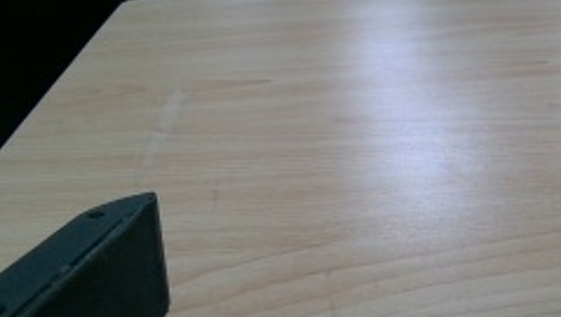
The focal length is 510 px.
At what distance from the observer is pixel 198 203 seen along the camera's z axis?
0.710 ft

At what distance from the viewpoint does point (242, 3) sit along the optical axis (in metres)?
0.442

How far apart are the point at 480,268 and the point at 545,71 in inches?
7.13

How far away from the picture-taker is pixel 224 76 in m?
0.320

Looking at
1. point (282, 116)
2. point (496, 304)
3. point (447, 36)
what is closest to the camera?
point (496, 304)

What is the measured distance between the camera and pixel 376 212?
0.199 meters

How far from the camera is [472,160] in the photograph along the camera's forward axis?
22.2 centimetres

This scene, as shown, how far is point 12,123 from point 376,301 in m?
1.413

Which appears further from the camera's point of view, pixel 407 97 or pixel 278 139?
pixel 407 97

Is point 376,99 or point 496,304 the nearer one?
point 496,304

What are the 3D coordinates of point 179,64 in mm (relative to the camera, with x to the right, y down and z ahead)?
(-62, -59, 341)

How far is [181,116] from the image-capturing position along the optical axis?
0.924 ft

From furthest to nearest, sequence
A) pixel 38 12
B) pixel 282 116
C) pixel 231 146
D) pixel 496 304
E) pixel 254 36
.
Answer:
pixel 38 12 > pixel 254 36 > pixel 282 116 > pixel 231 146 > pixel 496 304

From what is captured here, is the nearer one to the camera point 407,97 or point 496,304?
point 496,304

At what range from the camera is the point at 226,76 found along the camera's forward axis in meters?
0.320

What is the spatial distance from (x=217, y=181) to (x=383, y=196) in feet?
0.238

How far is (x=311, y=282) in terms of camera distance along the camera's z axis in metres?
0.173

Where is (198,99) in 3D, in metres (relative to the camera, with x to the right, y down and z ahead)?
(-0.044, -0.032, 0.296)

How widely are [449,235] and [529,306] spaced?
0.132ft

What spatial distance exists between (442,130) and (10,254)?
0.623 ft

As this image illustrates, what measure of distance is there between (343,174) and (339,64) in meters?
0.121

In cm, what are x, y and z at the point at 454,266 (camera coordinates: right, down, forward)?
(6.1, 3.8, 17.0)

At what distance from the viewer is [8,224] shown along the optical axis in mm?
217
